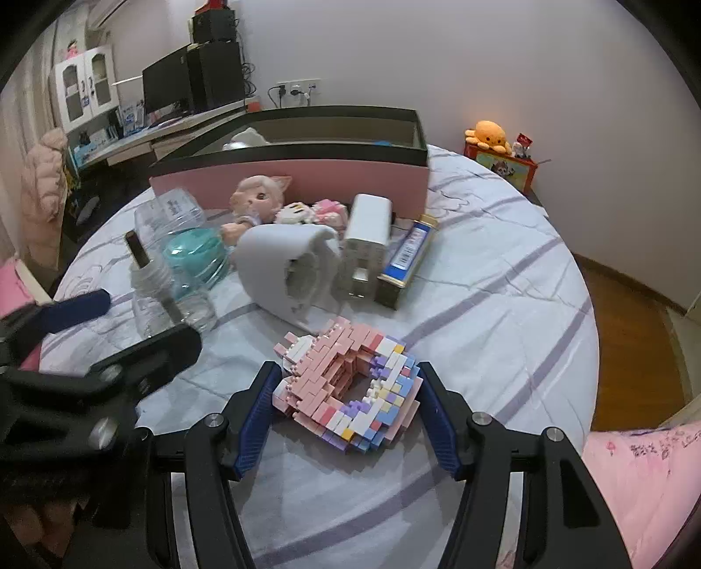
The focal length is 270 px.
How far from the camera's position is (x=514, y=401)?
105 mm

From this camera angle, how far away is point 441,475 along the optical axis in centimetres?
8.6

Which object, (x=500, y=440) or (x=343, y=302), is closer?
(x=500, y=440)

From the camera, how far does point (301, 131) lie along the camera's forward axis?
14.31 inches

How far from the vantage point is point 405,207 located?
0.667 ft

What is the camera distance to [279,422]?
0.346 ft

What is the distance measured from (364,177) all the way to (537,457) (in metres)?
0.201

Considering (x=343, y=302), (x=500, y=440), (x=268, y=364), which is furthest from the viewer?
(x=343, y=302)

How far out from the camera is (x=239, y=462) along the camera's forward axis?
0.061m

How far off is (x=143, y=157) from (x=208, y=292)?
2.452m

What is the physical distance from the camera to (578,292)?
153 mm

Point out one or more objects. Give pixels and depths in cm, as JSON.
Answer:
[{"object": "brick model", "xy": [351, 389], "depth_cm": 11.3}, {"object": "bed", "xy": [504, 307], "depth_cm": 14.4}, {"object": "white block", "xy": [370, 227], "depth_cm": 14.1}]

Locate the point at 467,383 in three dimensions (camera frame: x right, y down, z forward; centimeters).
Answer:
(5.7, 3.9, 11.4)

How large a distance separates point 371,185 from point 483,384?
160mm

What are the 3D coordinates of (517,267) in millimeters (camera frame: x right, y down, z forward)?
(126, -24, 167)

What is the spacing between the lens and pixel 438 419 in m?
0.080

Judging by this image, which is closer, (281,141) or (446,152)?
(446,152)

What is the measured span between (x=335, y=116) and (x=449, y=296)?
346 mm
